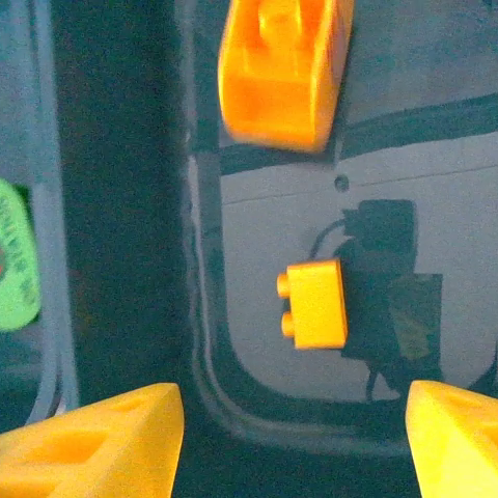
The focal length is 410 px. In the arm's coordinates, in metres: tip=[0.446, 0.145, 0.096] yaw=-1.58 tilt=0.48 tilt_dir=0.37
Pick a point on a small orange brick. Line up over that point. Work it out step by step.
Small orange brick: at (315, 303)
Going straight down, the gripper lands at: (324, 340)
Error right in the image ≈ -0.003 m
Error up in the image ≈ 0.014 m
Image right, in the arm's axes = (cos(yaw), sin(yaw)) = (cos(-1.58), sin(-1.58)) = (-0.009, -1.000)
Image up, in the arm's axes = (-sin(yaw), cos(yaw)) = (1.000, -0.009)
Move = error right × image right + error up × image up = -0.003 × (-0.009, -1.000) + 0.014 × (1.000, -0.009) = (0.014, 0.003) m
Target = tip + move = (0.446, 0.145) + (0.014, 0.003) = (0.460, 0.148) m
Length of the move = √(0.014² + 0.003²) = 0.014 m
Lined up to begin with (within 0.02 m)? 0.014 < 0.02, so yes
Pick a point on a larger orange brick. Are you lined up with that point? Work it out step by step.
Larger orange brick: at (276, 66)
Going straight down, the gripper lands at: (324, 340)
Error right in the image ≈ -0.012 m
Error up in the image ≈ 0.094 m
Image right, in the arm's axes = (cos(yaw), sin(yaw)) = (cos(-1.58), sin(-1.58)) = (-0.009, -1.000)
Image up, in the arm's axes = (-sin(yaw), cos(yaw)) = (1.000, -0.009)
Move = error right × image right + error up × image up = -0.012 × (-0.009, -1.000) + 0.094 × (1.000, -0.009) = (0.094, 0.011) m
Target = tip + move = (0.446, 0.145) + (0.094, 0.011) = (0.540, 0.156) m
Length of the move = √(0.094² + 0.011²) = 0.095 m
Lined up (within 0.02 m)? 0.095 ≥ 0.02, so no
